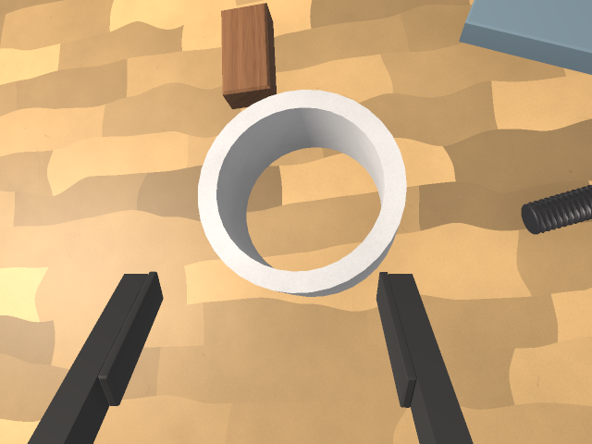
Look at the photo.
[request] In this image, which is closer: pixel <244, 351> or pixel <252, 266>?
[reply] Pixel <252, 266>
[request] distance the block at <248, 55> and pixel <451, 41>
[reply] 12 cm
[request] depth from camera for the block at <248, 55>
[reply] 23 cm
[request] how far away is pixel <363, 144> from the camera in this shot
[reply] 20 cm
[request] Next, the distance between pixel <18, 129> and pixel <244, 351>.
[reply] 21 cm
